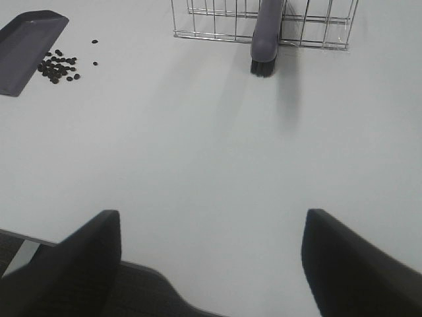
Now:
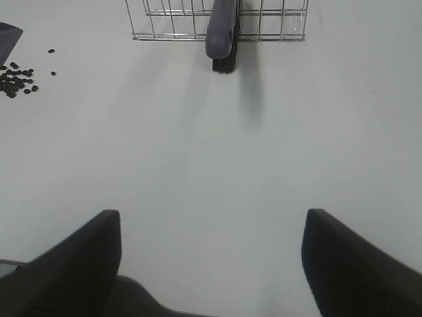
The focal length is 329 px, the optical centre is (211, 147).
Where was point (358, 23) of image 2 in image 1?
[405, 36]
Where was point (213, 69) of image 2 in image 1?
[252, 72]
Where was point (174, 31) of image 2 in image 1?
[215, 31]
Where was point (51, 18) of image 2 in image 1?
[96, 10]
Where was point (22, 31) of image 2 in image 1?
[68, 20]
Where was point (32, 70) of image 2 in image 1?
[75, 59]
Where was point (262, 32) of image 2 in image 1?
[303, 38]
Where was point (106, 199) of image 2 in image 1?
[137, 191]
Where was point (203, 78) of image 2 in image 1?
[240, 80]
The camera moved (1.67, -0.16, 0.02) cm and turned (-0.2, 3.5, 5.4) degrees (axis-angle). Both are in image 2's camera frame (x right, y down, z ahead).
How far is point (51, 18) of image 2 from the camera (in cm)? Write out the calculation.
Match in image 1: (96, 10)
Lens distortion: small
With the camera's turn undone = (96, 10) rotated by (0.2, -3.5, -5.4) degrees = (60, 18)
Parallax in x = 60 - 51 = 9 px, too small to triangulate
Depth ≈ 64.5 cm
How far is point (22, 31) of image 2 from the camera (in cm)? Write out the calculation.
Match in image 1: (68, 20)
Lens distortion: small
With the camera's turn undone = (68, 20) rotated by (0.2, -3.5, -5.4) degrees = (31, 30)
Parallax in x = 31 - 22 = 9 px, too small to triangulate
Depth ≈ 62.3 cm
